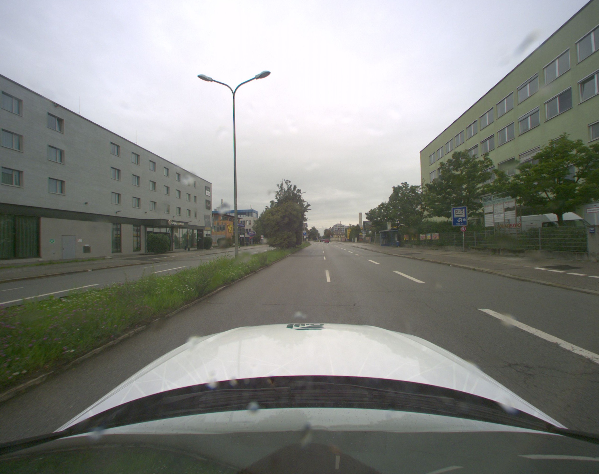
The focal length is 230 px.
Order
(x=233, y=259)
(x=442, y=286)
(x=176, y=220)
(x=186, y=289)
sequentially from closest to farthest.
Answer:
(x=186, y=289) < (x=442, y=286) < (x=233, y=259) < (x=176, y=220)

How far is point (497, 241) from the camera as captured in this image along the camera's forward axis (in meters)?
16.3

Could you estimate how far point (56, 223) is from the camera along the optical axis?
22807 millimetres

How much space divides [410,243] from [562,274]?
22.5 meters

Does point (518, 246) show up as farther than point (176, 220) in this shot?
No

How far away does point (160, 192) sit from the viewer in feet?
123

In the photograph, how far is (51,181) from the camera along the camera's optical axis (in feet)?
74.7

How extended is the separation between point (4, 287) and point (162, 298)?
11387 mm

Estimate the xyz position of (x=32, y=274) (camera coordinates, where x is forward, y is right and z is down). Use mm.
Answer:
(13529, -15637, 2133)

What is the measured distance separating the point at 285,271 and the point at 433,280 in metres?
6.22

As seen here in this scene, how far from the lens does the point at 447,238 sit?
2140 cm

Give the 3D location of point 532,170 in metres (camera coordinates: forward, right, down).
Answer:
(12.07, 12.51, -3.51)

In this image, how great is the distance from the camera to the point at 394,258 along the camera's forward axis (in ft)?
63.5

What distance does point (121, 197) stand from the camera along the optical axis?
3020cm

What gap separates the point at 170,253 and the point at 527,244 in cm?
3749

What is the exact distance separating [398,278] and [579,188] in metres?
10.2

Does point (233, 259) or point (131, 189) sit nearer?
point (233, 259)

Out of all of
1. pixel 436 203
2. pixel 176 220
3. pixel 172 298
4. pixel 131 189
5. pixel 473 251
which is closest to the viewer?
pixel 172 298

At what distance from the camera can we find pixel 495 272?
9.86 meters

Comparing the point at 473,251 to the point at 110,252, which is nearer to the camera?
the point at 473,251

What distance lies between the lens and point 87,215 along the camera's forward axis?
25910 mm

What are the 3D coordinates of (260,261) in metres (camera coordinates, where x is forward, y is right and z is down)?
(12.29, -2.08, 1.32)

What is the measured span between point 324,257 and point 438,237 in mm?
12568
